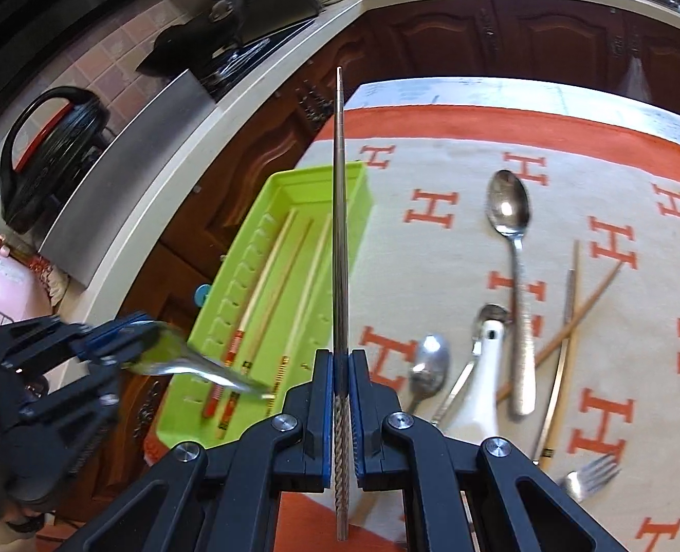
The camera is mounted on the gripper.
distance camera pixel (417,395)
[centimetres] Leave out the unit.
20.5

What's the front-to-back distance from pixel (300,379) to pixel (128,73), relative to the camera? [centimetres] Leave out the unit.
41.9

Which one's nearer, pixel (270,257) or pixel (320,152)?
pixel (270,257)

